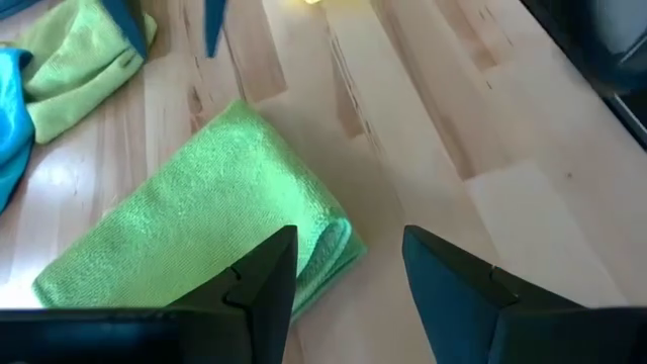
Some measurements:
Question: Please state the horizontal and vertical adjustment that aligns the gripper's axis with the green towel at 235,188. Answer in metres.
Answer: 0.072 metres left, then 0.022 metres down

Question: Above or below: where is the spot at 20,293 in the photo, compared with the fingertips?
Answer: below

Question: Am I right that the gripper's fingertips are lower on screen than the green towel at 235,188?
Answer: yes

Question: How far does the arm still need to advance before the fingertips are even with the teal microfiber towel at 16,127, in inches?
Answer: ~8.2 inches

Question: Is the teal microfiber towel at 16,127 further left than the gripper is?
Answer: yes

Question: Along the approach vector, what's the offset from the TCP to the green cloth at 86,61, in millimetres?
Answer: ~238 millimetres

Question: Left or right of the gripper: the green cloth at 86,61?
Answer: left

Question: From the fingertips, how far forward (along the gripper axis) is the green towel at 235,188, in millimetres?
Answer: ~109 millimetres

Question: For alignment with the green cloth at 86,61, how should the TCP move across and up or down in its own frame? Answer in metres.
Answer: 0.243 metres left, then 0.061 metres up

